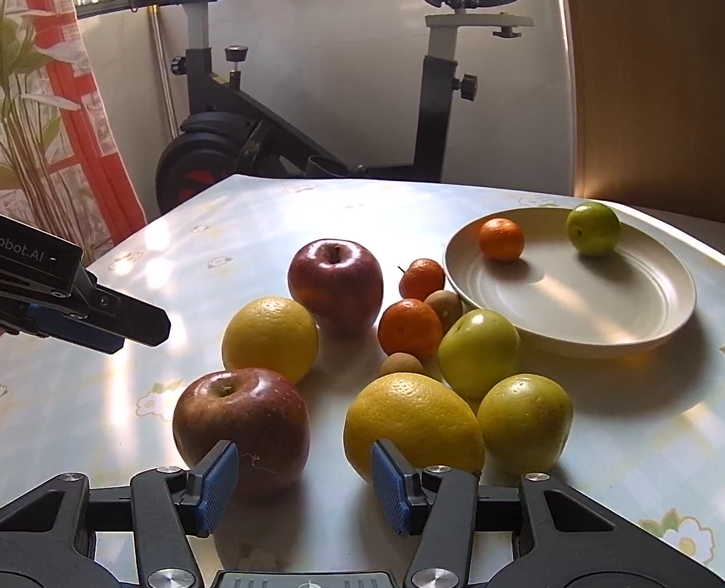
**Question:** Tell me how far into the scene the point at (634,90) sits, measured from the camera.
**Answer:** The camera sees the point at (634,90) at a depth of 41.0 centimeters.

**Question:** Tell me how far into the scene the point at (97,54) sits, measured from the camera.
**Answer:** The camera sees the point at (97,54) at a depth of 103.7 centimeters.

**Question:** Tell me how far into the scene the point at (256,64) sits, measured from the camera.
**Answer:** The camera sees the point at (256,64) at a depth of 120.2 centimeters.

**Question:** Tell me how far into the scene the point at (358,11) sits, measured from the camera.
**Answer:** The camera sees the point at (358,11) at a depth of 101.7 centimeters.

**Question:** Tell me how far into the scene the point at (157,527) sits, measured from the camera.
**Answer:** The camera sees the point at (157,527) at a depth of 6.5 centimeters.

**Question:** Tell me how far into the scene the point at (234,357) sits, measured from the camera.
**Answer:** The camera sees the point at (234,357) at a depth of 24.0 centimeters.

